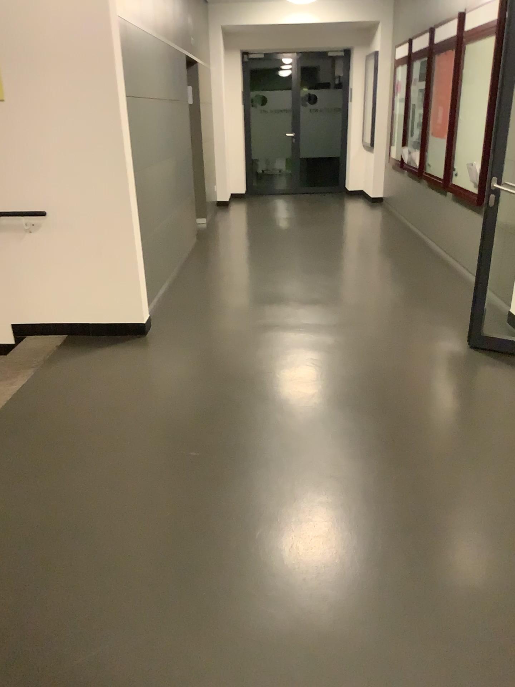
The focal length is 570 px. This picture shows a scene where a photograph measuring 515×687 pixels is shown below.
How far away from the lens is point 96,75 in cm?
349

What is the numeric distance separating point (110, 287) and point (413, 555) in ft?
9.13

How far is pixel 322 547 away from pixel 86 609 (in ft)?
2.70

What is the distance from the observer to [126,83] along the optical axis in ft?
13.1

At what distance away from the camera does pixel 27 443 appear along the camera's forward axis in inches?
109

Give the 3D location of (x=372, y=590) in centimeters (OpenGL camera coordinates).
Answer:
(38, -83, -186)

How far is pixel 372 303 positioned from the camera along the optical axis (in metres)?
4.57

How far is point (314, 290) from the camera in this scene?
495cm

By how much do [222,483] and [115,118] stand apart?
2.41 meters

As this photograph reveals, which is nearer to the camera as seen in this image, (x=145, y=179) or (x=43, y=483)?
(x=43, y=483)

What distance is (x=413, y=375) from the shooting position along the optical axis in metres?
3.34

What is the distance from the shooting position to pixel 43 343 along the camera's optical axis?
3.97 m

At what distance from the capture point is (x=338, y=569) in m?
1.95

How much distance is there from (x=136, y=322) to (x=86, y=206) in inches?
34.3

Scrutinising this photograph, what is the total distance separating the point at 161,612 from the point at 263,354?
208 centimetres

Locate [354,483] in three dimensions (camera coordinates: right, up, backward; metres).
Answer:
(0.41, -0.62, -2.41)

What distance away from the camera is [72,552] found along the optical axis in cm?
206

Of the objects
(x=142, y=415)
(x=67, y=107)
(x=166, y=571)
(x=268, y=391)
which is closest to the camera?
(x=166, y=571)

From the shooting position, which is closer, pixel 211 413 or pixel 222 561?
pixel 222 561

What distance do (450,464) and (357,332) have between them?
5.27ft

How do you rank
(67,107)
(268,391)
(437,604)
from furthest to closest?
(67,107), (268,391), (437,604)

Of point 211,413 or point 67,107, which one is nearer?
point 211,413

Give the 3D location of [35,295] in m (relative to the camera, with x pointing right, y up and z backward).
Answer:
(-1.57, 0.29, -4.04)
